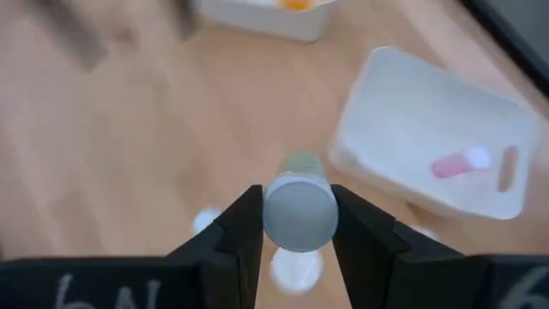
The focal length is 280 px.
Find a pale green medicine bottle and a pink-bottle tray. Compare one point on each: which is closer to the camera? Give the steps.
Pale green medicine bottle: pixel (298, 206), depth ~ 9.7 cm
Pink-bottle tray: pixel (429, 137), depth ~ 37.5 cm
Comparison: 9.7 < 37.5
Closer to the camera: pale green medicine bottle
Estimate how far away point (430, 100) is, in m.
0.35
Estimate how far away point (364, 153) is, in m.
0.36
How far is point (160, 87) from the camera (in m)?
0.37
